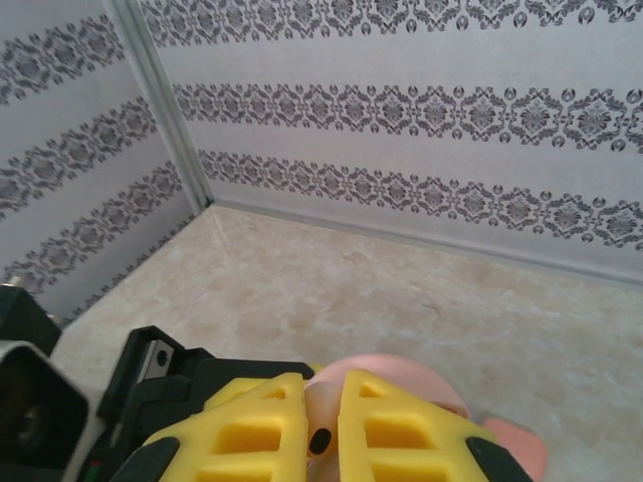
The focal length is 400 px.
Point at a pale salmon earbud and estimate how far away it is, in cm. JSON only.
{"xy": [323, 394], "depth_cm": 9.0}
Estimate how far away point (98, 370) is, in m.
0.543
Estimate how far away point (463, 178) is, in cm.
56.3
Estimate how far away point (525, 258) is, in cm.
58.2
